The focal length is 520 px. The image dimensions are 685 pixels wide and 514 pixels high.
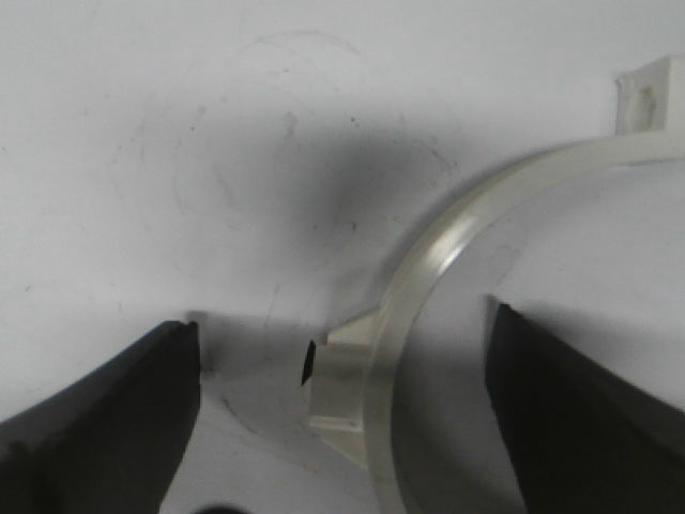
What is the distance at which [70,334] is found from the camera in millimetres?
132

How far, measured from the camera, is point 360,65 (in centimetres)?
12.8

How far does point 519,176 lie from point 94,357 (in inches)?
4.33

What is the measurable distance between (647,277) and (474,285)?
0.136 feet

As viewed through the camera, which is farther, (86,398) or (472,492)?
(472,492)

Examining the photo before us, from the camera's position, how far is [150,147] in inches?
5.10

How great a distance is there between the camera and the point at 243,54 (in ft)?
0.421

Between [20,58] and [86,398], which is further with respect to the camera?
[20,58]

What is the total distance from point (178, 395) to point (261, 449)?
0.037 m

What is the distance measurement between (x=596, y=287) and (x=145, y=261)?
11.1 centimetres

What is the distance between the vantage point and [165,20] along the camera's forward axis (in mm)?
128

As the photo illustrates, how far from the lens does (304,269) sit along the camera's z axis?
5.13 inches

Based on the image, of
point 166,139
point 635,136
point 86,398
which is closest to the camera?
point 86,398

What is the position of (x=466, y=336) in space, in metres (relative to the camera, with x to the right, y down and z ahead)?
(0.030, 0.026, 0.131)

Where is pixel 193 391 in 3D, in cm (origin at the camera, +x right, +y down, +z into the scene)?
(-3.3, 3.4, 11.5)

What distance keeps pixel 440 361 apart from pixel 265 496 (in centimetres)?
5.6

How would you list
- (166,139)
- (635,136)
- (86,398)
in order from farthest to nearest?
1. (166,139)
2. (635,136)
3. (86,398)

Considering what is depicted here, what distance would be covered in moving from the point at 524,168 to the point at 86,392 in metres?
0.090

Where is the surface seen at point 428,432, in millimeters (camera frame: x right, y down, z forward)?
(21, 50, 132)

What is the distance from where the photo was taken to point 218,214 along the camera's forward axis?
130 mm

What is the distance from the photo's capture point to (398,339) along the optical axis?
11.2 centimetres

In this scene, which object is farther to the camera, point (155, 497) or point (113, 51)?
point (113, 51)

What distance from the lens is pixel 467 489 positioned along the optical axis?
132mm
